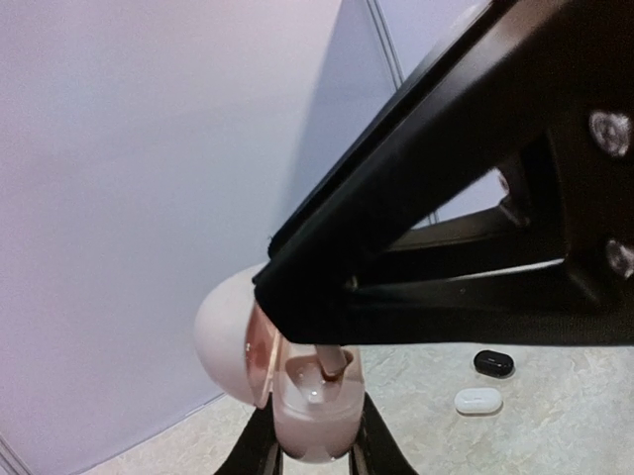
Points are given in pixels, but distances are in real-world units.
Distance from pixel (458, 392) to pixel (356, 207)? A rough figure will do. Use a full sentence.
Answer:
distance from pixel (356, 207) to pixel (458, 392) is roughly 50 cm
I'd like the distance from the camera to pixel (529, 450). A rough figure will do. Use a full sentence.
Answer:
The image puts pixel (529, 450) at a depth of 29 cm.
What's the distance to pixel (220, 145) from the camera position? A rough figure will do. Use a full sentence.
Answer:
Looking through the camera, pixel (220, 145) is about 60 cm away.
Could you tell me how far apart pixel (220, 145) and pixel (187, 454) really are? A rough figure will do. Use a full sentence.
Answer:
The estimated distance from pixel (187, 454) to pixel (220, 145) is 55 cm.
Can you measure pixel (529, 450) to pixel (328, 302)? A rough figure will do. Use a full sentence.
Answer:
Measured point to point, pixel (529, 450) and pixel (328, 302) are 42 cm apart.
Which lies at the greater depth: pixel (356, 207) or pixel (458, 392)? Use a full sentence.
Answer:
Of pixel (356, 207) and pixel (458, 392), the more distant from the viewpoint is pixel (458, 392).
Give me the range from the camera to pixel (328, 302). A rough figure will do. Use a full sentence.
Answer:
From where the picture was taken, pixel (328, 302) is about 6 cm away.
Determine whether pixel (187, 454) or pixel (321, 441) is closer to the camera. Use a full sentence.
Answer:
In the depth comparison of pixel (187, 454) and pixel (321, 441), the closer one is pixel (321, 441).
